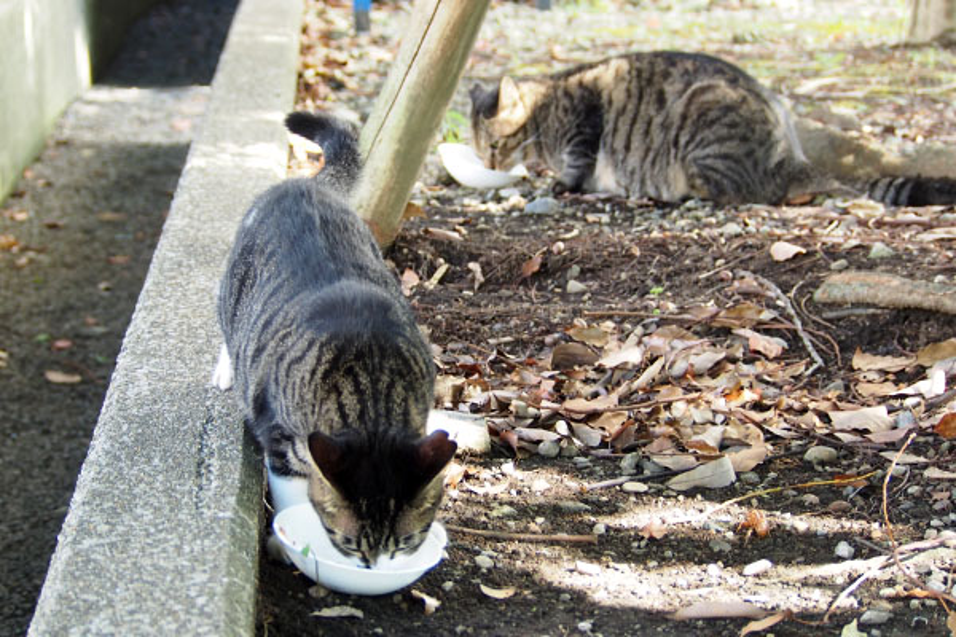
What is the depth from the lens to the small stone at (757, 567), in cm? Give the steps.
Edges: (741, 573), (772, 563)
Real size across the line of sight: about 9.2 cm
Size in the image = sqrt((772 - 741)^2 + (573 - 563)^2) = 33 px
Focal length: about 1130 px
Depth = focal length * real size / size in the image = 1130 * 9.2 / 33 = 315.0 cm
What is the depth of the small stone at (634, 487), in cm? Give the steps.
Edges: (620, 487), (648, 487)
Real size across the line of sight: about 9.1 cm
Size in the image = 648 - 620 = 28 px
Depth = focal length * real size / size in the image = 1130 * 9.1 / 28 = 367.2 cm
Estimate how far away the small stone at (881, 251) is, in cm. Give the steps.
Edges: (868, 252), (895, 252)
Real size across the line of sight: about 12.0 cm
Size in the image = 895 - 868 = 27 px
Depth = focal length * real size / size in the image = 1130 * 12.0 / 27 = 502.2 cm
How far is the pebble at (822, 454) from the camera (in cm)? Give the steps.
Edges: (803, 455), (837, 455)
Real size across the line of sight: about 11.3 cm
Size in the image = 837 - 803 = 34 px
Depth = focal length * real size / size in the image = 1130 * 11.3 / 34 = 375.6 cm
